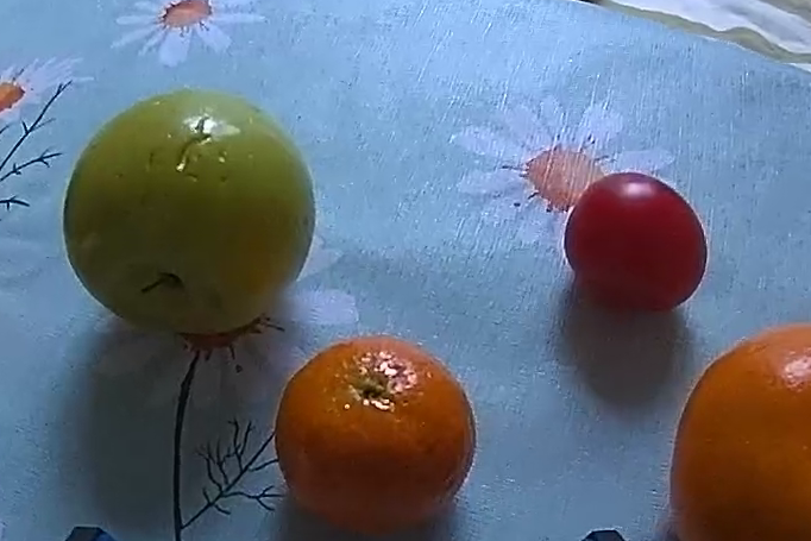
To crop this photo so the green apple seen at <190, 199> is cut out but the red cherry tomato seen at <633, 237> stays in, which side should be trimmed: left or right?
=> left
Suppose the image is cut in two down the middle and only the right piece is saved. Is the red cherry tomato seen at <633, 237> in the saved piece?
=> yes
